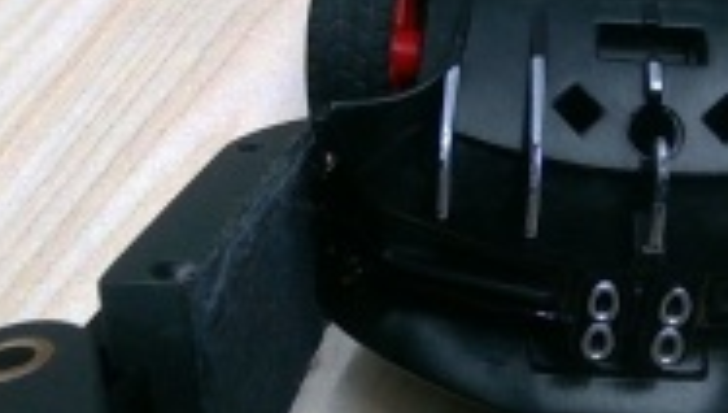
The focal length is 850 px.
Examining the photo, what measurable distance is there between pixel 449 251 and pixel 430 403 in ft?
0.12

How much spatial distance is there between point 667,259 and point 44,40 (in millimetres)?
117

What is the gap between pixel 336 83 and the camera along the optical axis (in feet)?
0.28

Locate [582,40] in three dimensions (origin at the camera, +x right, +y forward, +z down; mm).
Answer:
(20, 75, -15)

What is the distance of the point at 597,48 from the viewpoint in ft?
0.25

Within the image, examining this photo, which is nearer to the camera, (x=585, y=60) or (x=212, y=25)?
(x=585, y=60)

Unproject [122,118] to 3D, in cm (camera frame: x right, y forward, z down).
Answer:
(-3.7, 14.1, -1.4)

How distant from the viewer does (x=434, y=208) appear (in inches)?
3.04

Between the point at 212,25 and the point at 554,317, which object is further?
the point at 212,25

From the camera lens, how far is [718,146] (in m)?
0.07

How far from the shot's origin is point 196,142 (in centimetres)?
13.6

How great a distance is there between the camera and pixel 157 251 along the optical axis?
7.0 cm

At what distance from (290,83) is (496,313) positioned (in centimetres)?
6.7

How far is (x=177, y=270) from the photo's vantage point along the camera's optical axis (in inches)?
2.69

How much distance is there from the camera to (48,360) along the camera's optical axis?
6.7 centimetres

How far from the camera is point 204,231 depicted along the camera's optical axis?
0.07 metres

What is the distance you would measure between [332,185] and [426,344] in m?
0.02

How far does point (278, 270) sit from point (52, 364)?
0.02 m

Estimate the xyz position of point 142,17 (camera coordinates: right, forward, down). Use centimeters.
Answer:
(-3.6, 14.9, -3.2)
